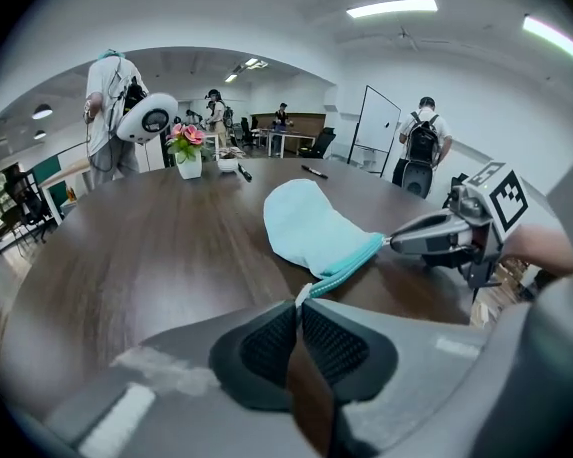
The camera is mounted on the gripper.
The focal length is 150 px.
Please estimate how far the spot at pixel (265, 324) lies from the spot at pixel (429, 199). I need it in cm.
approx 318.8 cm
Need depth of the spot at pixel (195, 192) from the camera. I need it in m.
0.314 m.
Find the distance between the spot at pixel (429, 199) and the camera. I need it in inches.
Looks like 77.9 in.
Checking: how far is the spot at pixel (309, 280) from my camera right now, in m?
0.165 m from the camera.
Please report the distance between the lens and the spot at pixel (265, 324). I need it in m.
Roughly 0.073 m from the viewpoint.
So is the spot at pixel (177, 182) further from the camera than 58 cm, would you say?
No.
